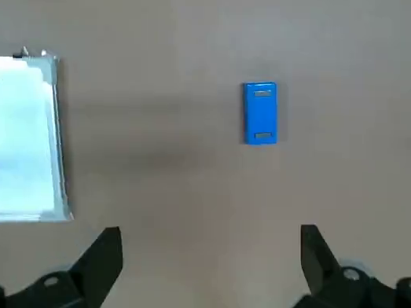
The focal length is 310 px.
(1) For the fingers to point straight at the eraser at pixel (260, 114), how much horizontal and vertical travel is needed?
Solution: Move 0.058 metres right and 0.023 metres up to align with the eraser at pixel (260, 114).
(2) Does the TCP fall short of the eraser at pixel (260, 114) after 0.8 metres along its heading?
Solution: no
